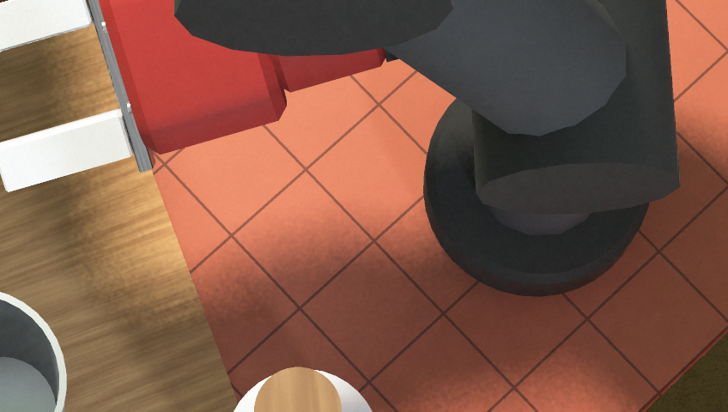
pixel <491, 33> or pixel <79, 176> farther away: pixel <79, 176>
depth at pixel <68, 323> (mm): 931
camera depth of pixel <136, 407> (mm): 921
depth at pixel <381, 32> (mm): 591
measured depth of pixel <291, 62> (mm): 808
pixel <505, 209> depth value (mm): 805
